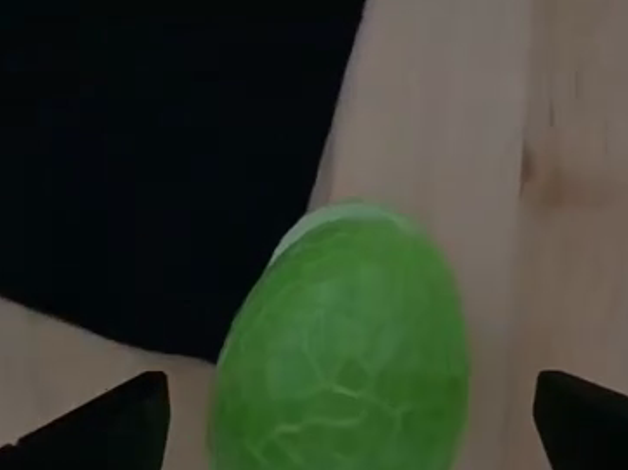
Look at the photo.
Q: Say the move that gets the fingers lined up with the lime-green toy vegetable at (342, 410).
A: left by 0.3 cm, down by 0.0 cm
